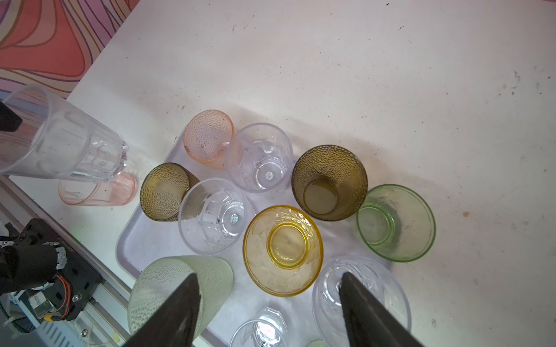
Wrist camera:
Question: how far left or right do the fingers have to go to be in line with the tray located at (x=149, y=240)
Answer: 0.192 m to the left

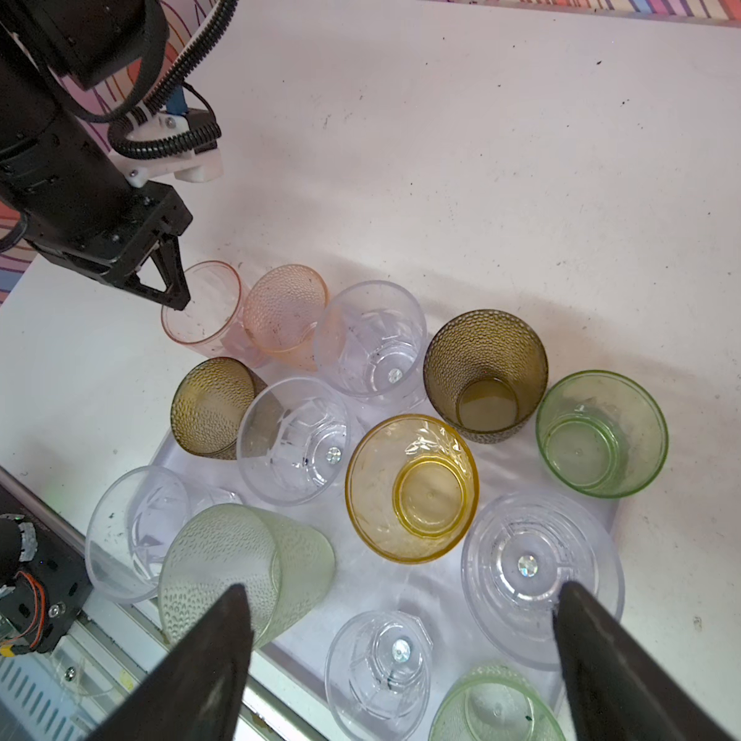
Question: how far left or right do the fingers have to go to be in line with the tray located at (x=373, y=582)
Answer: 0.015 m to the left

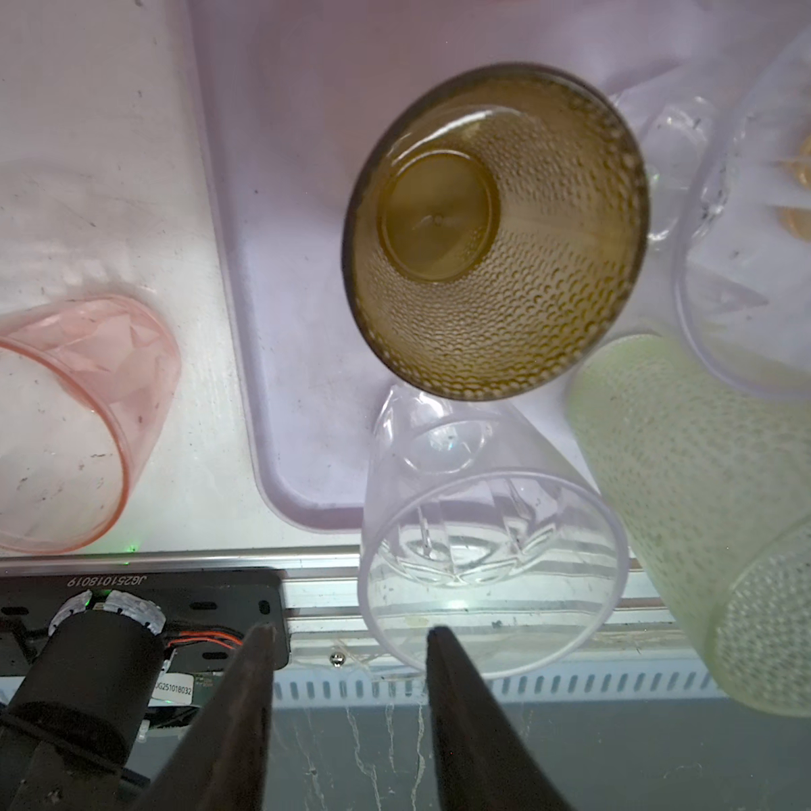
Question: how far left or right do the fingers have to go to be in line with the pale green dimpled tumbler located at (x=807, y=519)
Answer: 0.101 m to the right

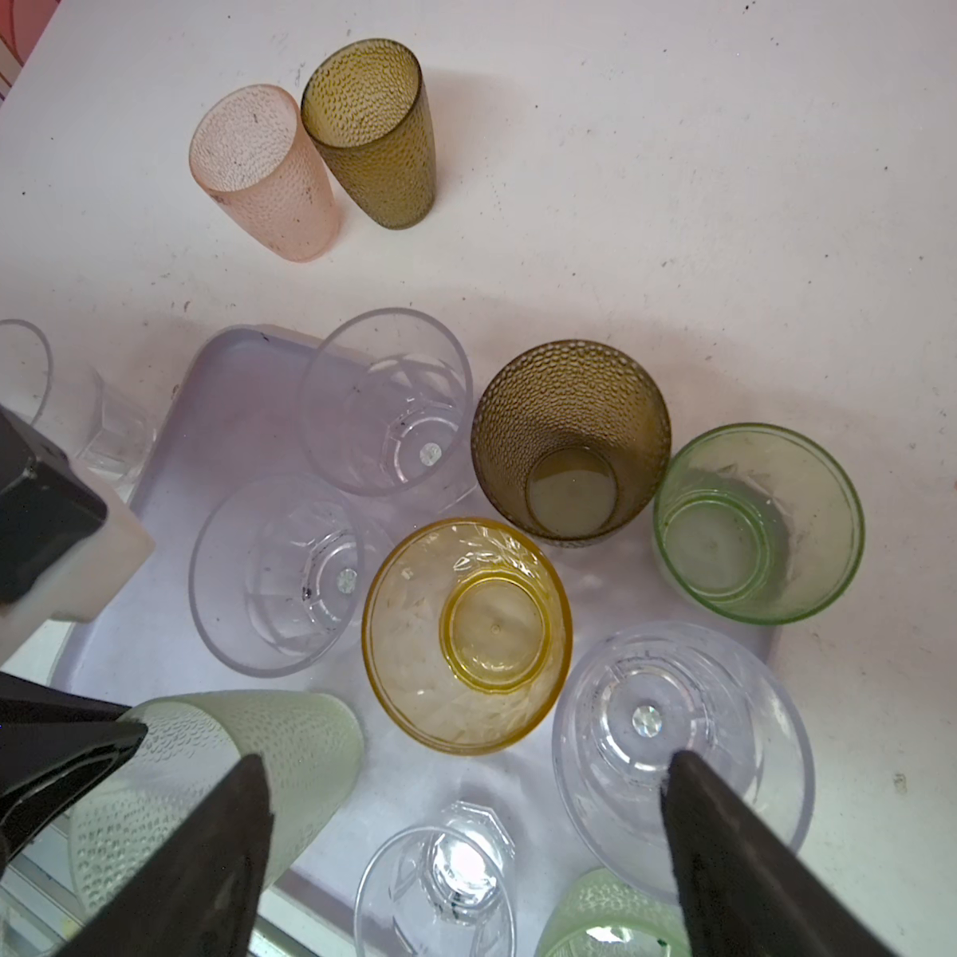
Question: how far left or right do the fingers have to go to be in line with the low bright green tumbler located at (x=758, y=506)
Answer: 0.152 m to the right

